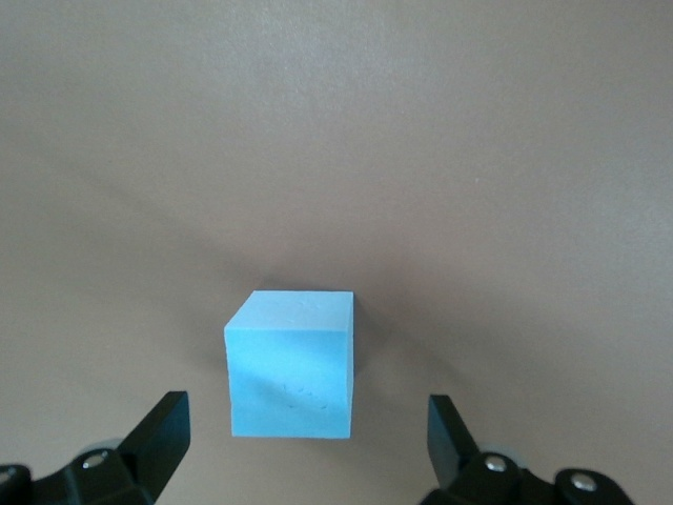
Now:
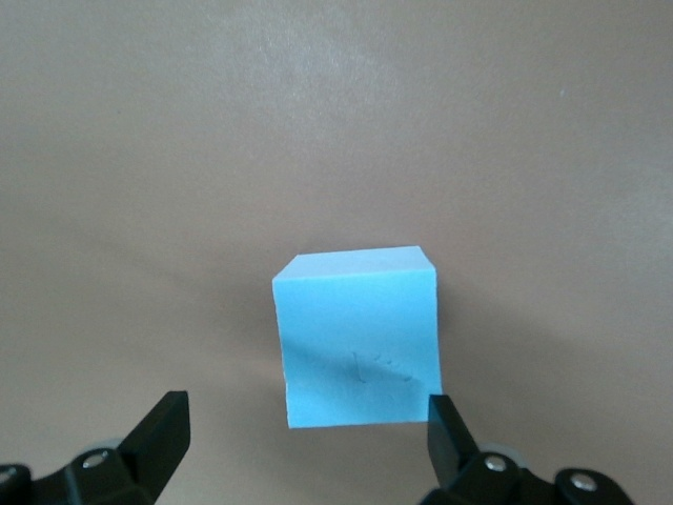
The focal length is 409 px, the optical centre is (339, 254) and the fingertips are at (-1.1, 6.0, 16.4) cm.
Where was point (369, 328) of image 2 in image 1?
[296, 369]
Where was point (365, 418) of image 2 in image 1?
[292, 433]
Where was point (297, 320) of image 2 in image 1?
[242, 359]
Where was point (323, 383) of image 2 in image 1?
[260, 406]
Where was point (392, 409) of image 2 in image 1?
[312, 428]
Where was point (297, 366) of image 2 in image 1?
[240, 392]
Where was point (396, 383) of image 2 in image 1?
[315, 409]
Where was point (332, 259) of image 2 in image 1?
[279, 302]
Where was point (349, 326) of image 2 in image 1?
[281, 366]
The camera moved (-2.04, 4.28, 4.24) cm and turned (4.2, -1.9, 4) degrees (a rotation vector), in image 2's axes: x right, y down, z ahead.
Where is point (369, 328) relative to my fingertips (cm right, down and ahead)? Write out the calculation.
In image 1: (296, 369)
Lens distortion: small
Corrected for the turn = (296, 369) rotated by (-4.2, 1.9, -4) degrees = (318, 404)
Disparity in y = 404 - 328 = 76 px
Pixels from centre = 404 - 254 = 150 px
Depth = (focal length · move down - pixels from centre · move ahead) / disparity = (409 · 4.28 - 150 · 4.24) / 76 = (1750.52 - 636) / 76 = 1114.52 / 76 = 14.7 cm
Right of the camera = (x - centre x) · depth / focal length = (369 - 339) · 14.7 / 409 = 1.1 cm
Down from the camera = (y - centre y) · depth / focal length = (328 - 254) · 14.7 / 409 = 2.7 cm
Offset = (right, down, depth) - fingertips = (1.1, 2.7, 14.7) - (-1.1, 6.0, 16.4) = (2.2, -3.3, -1.7) cm
Is that point where the fingertips would close? no
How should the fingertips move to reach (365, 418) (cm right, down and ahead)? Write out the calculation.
In image 1: (292, 433)
Lens distortion: small
Corrected for the turn = (292, 433) rotated by (-4.2, 1.9, -4) degrees = (318, 472)
Disparity in y = 472 - 418 = 54 px
Pixels from centre = 472 - 254 = 218 px
Depth = (focal length · move down - pixels from centre · move ahead) / disparity = (409 · 4.28 - 218 · 4.24) / 54 = (1750.52 - 924.32) / 54 = 826.2 / 54 = 15.3 cm
Right of the camera = (x - centre x) · depth / focal length = (365 - 339) · 15.3 / 409 = 1.0 cm
Down from the camera = (y - centre y) · depth / focal length = (418 - 254) · 15.3 / 409 = 6.1 cm
Offset = (right, down, depth) - fingertips = (1.0, 6.1, 15.3) - (-1.1, 6.0, 16.4) = (2.1, 0.1, -1.1) cm
Is that point where the fingertips would close? maybe
